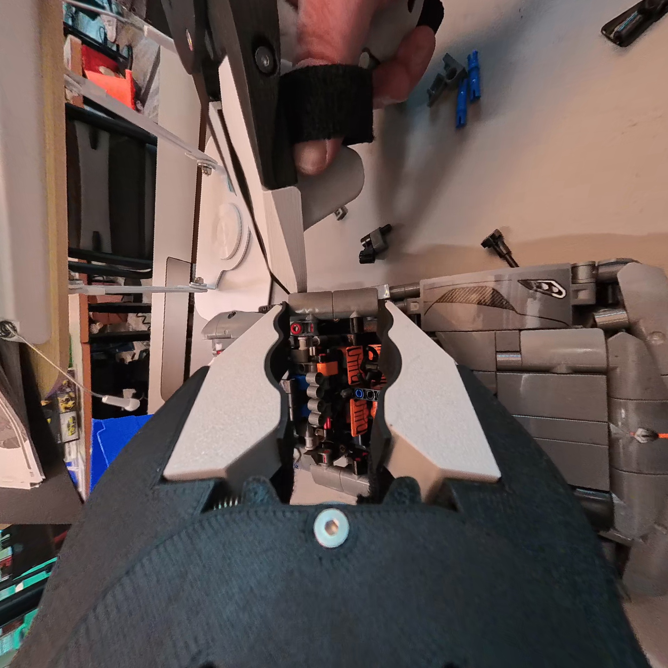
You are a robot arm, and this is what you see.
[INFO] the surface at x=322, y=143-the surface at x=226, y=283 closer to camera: the surface at x=322, y=143
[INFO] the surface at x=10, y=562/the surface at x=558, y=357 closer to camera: the surface at x=558, y=357
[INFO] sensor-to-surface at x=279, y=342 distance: 10.3 cm
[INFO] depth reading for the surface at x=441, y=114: 16.9 cm
